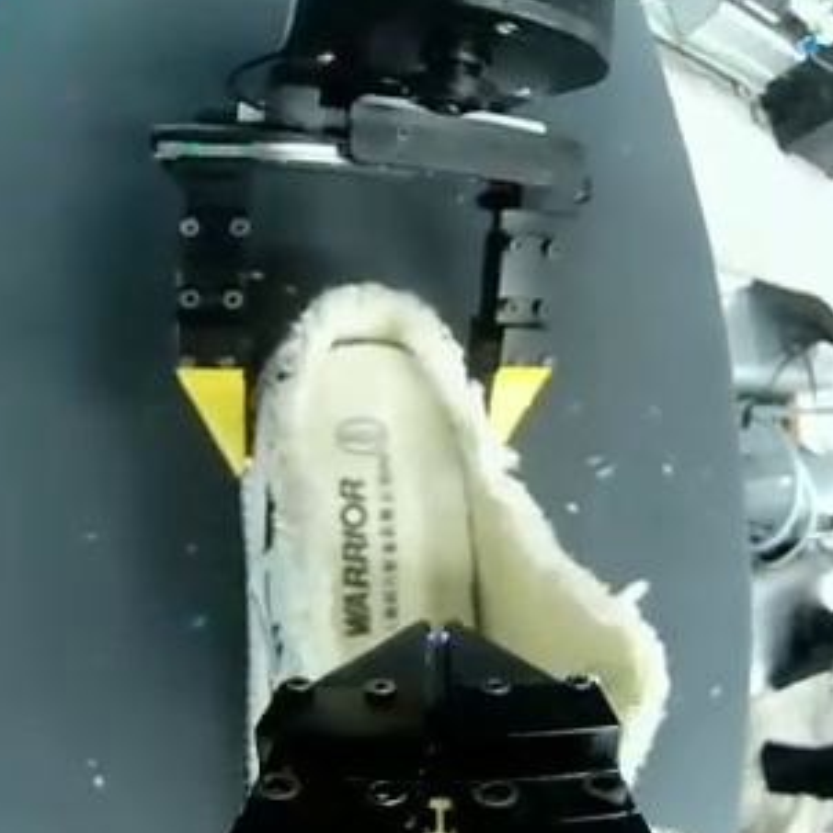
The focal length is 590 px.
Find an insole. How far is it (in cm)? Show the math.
Pixel: (404, 542)
Edge pixels: (331, 501), (465, 482)
Size in pixels = √((465 - 331)² + (501 - 482)²) = 135 px
True size ≈ 4.3 cm
Depth = focal length × true size / size in pixels = 590 × 4.3 / 135 = 18.8 cm
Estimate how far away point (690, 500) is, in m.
0.278
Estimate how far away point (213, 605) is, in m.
0.184
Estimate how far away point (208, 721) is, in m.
0.175
